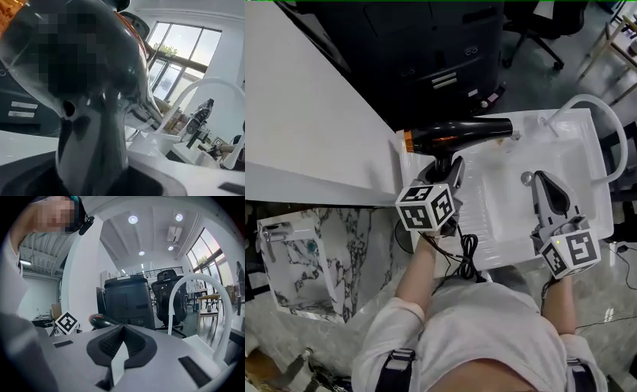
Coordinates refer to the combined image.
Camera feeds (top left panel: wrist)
**Question:** From the camera, how far is the dryer at (24, 31)?
**Answer:** 4.7 cm

**Question:** From the camera, how far is the spot at pixel (112, 84)?
**Answer:** 7.9 cm

**Question:** From the camera, how far is the spot at pixel (170, 18)?
**Answer:** 561.9 cm

**Question:** From the camera, how far is the spot at pixel (109, 35)?
**Answer:** 6.9 cm

**Question:** From the camera, how far is the spot at pixel (83, 38)?
**Answer:** 6.1 cm

**Question:** From the camera, how far is the spot at pixel (202, 9)?
**Answer:** 431.8 cm

**Question:** What is the depth value of the spot at pixel (161, 89)?
**Answer:** 578.7 cm

